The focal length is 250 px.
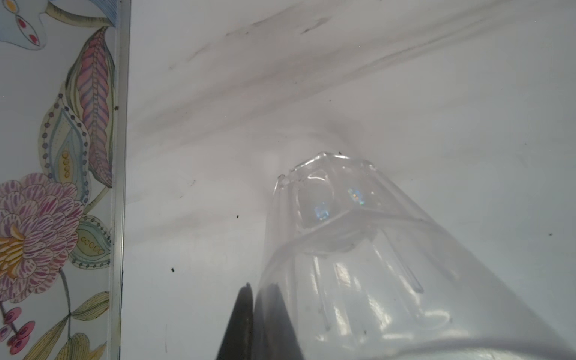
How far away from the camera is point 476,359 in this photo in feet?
0.536

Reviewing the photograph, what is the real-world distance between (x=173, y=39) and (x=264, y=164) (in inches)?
3.80

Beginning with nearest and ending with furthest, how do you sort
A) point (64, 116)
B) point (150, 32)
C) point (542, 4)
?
point (542, 4)
point (150, 32)
point (64, 116)

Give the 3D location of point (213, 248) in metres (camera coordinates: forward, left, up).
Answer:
(0.178, 0.053, -0.045)

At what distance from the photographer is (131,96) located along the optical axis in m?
0.163

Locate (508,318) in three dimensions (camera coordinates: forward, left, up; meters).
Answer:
(0.156, -0.117, -0.068)

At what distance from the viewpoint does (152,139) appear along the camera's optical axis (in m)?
0.167

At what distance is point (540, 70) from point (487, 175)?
0.052 m

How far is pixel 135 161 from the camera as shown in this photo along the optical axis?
0.565 feet

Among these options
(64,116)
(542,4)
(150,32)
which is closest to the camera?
(542,4)

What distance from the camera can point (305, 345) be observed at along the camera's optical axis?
17.4 centimetres

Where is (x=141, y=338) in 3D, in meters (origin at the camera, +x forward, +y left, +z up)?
(0.203, 0.120, -0.120)

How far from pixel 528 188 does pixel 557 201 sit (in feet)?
0.046

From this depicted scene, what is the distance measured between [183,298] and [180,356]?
47 millimetres

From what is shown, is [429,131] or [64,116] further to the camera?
[64,116]

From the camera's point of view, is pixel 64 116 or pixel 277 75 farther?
pixel 64 116

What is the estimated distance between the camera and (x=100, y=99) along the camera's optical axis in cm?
20.4

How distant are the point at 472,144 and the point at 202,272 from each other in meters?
0.182

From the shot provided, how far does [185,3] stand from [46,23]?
0.340ft

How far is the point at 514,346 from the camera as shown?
15.9cm

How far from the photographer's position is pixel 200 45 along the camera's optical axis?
150mm

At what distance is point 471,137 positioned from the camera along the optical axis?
0.470 feet

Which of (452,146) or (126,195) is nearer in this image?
(452,146)
